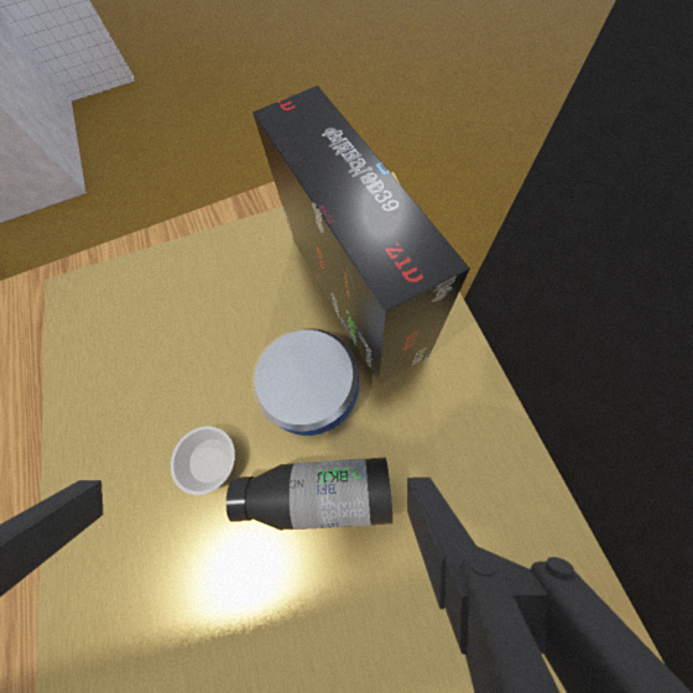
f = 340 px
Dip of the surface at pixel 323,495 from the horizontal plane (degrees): 2 degrees
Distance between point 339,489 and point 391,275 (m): 0.142 metres
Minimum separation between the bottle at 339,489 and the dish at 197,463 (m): 0.007 metres
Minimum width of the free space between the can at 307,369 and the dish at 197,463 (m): 0.033 metres
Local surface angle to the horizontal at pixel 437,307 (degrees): 90 degrees
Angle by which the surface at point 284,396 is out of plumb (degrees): 90 degrees
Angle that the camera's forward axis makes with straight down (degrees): 22 degrees
